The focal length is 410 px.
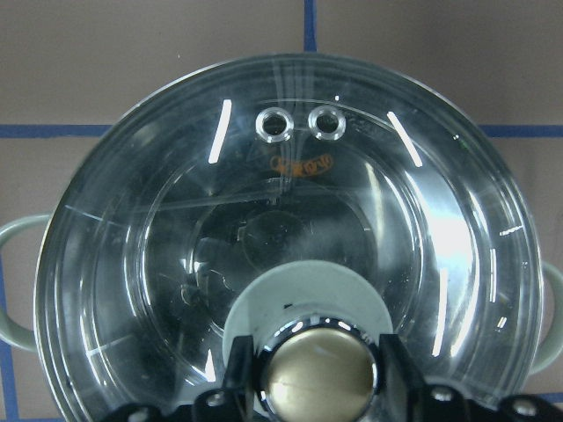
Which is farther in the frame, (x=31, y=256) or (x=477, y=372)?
(x=31, y=256)

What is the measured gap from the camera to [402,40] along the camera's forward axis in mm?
312

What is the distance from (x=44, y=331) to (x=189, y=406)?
0.112 metres

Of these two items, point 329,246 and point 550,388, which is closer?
point 329,246

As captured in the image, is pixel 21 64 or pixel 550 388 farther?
pixel 550 388

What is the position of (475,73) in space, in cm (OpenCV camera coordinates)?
(15.0, -10.8, 32.0)

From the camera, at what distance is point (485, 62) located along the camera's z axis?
319 mm

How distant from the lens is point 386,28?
12.20 inches

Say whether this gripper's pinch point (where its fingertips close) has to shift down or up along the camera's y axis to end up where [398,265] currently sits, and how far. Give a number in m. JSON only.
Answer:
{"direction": "up", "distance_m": 0.027}

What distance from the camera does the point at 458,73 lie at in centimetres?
31.9

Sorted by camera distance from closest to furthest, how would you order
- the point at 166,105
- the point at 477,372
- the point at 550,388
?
the point at 166,105
the point at 477,372
the point at 550,388

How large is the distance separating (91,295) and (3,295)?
17.2 centimetres

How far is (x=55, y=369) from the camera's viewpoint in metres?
0.188

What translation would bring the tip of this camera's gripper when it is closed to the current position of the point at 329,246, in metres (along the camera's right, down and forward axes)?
(0.014, -0.037, 0.077)

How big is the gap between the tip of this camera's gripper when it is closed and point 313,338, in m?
0.025

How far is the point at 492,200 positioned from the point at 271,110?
118mm

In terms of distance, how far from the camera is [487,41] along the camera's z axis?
317mm

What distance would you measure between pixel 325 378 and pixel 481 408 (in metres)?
0.051

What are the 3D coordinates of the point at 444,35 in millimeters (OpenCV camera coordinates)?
(123, -135, 314)

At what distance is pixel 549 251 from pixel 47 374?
37.2 cm

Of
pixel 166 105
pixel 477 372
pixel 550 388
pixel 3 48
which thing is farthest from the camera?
pixel 550 388

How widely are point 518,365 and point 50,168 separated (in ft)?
1.085

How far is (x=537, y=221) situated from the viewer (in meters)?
0.341

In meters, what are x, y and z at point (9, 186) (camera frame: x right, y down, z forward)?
(-0.209, -0.018, 0.307)

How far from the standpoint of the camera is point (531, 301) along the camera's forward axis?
200mm

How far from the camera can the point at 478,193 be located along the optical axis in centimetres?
20.2

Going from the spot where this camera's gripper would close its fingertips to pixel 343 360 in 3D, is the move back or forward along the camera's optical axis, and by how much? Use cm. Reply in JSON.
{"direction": "back", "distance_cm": 2.1}
